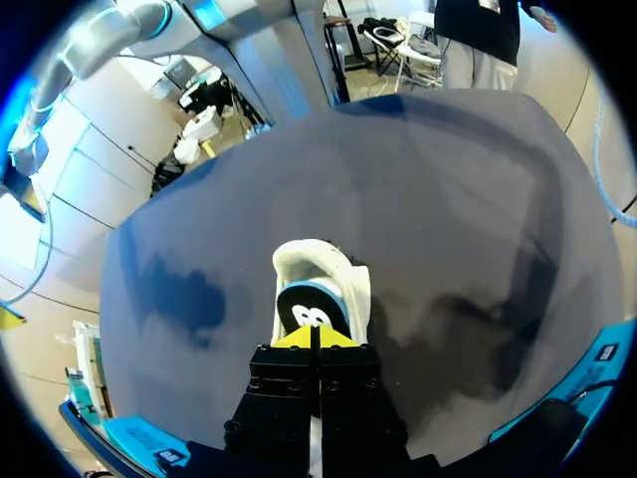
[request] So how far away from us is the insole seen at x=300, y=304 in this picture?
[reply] 16.3 cm
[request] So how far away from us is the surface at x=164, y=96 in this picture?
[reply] 156.8 cm
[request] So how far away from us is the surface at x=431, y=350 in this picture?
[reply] 19.7 cm
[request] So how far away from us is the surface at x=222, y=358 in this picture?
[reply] 26.2 cm
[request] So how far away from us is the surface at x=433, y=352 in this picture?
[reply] 19.5 cm
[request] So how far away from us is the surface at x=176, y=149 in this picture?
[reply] 176.9 cm
